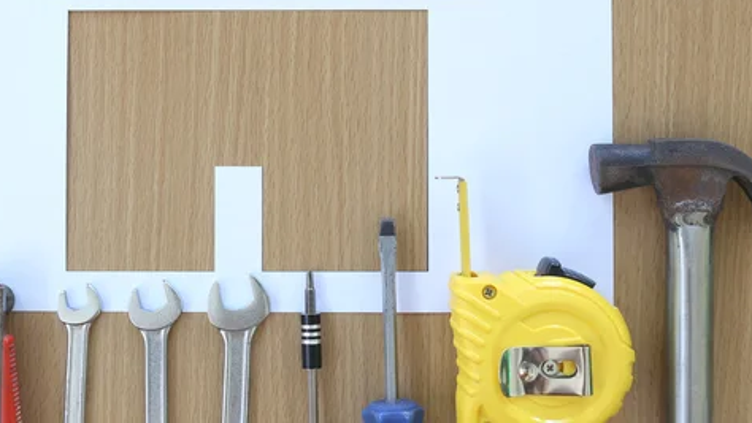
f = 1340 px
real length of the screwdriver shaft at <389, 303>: 0.08 m
